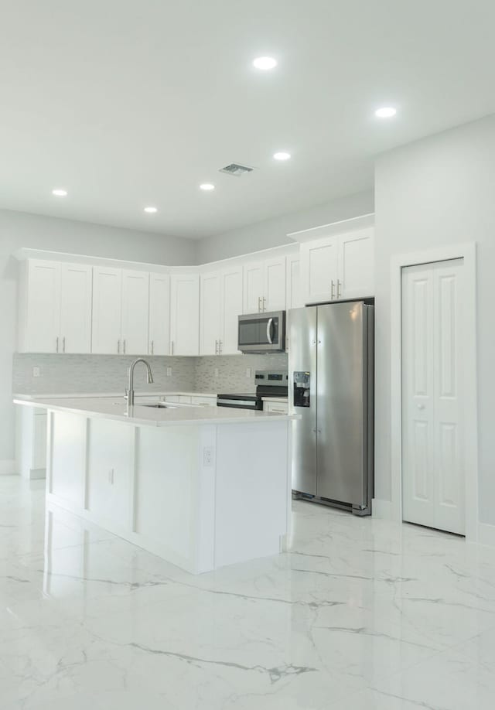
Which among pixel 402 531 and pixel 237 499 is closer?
pixel 237 499

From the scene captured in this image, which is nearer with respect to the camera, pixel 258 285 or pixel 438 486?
pixel 438 486

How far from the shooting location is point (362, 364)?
4.77 m

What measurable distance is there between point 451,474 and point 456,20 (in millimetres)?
2886

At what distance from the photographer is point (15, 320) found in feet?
22.0

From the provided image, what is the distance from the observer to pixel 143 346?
730 centimetres

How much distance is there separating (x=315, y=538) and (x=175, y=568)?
110cm

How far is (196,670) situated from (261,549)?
146cm

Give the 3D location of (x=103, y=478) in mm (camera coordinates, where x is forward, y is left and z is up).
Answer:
(4379, 1063, -909)

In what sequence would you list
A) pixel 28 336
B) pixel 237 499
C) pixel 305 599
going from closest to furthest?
pixel 305 599 → pixel 237 499 → pixel 28 336

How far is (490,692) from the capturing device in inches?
83.4

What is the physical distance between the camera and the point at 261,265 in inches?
259

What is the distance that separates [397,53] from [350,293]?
216 centimetres

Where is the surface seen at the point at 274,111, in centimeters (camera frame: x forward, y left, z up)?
(411, -19, 168)

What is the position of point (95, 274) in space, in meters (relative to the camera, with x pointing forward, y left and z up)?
(6.89, 1.76, 0.94)

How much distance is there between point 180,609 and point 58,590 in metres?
0.71

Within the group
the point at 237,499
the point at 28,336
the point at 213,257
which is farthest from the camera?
the point at 213,257

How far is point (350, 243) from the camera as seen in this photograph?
204 inches

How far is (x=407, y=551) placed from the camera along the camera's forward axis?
3.86m

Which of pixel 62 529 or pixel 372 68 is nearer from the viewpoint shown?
pixel 372 68

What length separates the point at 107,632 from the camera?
2574 mm

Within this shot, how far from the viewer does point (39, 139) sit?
15.3ft

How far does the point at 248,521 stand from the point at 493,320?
212 centimetres
